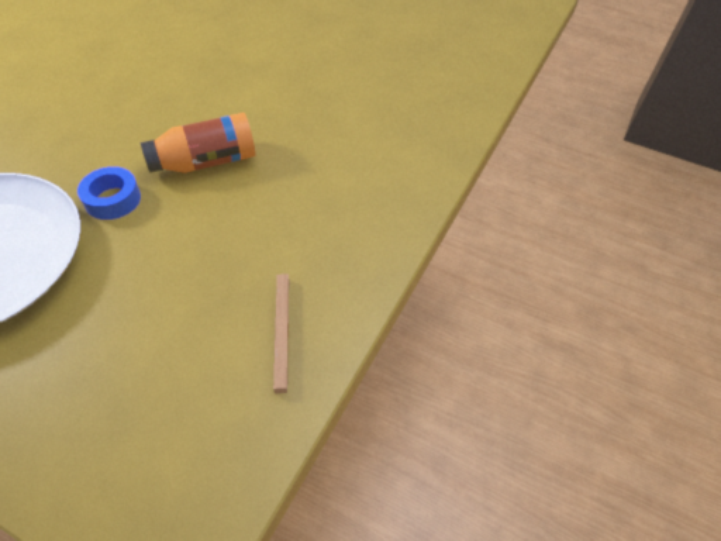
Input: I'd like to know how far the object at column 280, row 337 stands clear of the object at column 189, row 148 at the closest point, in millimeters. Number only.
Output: 148
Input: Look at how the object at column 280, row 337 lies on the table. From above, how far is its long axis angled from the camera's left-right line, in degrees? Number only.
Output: 86
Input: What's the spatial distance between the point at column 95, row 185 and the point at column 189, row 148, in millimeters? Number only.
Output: 96
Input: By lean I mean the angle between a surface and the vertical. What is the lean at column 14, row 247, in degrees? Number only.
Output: 90
